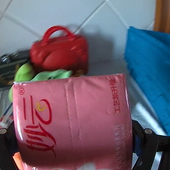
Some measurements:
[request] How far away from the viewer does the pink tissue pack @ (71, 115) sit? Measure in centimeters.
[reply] About 7.5 cm
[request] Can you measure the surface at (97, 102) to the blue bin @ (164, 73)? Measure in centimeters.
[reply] About 35.0 cm
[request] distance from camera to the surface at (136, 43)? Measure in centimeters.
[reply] About 44.4 cm
